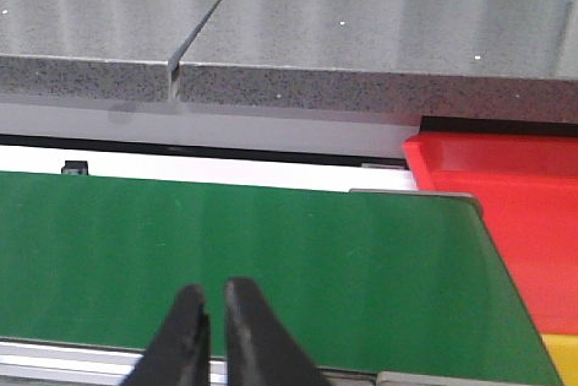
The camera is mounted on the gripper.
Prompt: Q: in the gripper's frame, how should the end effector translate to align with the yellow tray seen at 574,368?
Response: right: 18.8 centimeters; down: 14.3 centimeters

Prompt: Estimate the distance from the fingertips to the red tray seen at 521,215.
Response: 43.9 centimeters

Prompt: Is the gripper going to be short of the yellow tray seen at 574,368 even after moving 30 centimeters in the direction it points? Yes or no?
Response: no

